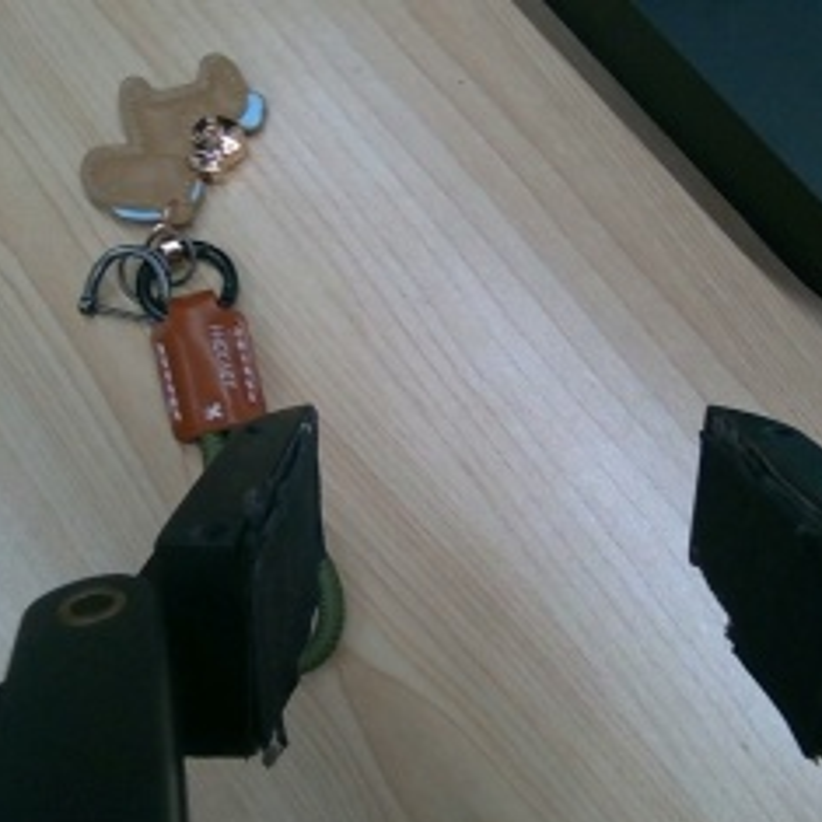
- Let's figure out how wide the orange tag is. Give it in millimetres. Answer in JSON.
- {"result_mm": 26}
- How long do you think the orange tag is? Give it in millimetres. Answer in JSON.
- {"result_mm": 38}
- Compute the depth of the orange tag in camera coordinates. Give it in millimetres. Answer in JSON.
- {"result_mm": 199}
